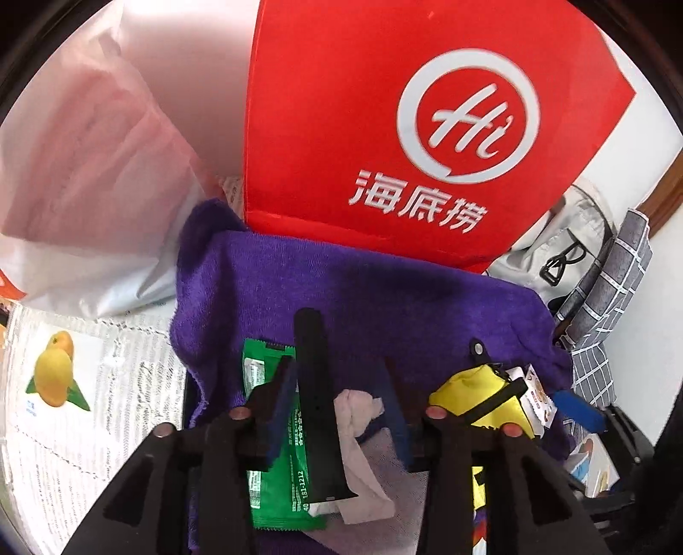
Q1. I need to know which is nearer the camera, the purple towel at pixel x=384, y=308 or the green packet at pixel x=273, y=483. Format: JSON
A1. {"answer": "green packet"}

Q2. From the yellow pouch at pixel x=478, y=393, how far is the black strap at pixel x=316, y=406? In centimetres, please. Format: JSON
A2. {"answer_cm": 11.7}

Q3. Farther one, the yellow pouch at pixel x=478, y=393 or the red paper bag at pixel x=384, y=128? Format: JSON
A3. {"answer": "yellow pouch"}

Q4. What's the depth of the point at x=230, y=148 in this frame? In centimetres, please. Format: JSON
A4. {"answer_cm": 20.4}

